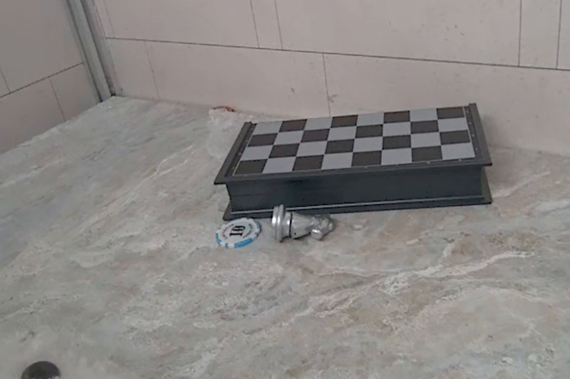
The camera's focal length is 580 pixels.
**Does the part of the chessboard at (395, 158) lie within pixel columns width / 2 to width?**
yes

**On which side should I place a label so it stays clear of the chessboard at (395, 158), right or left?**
left

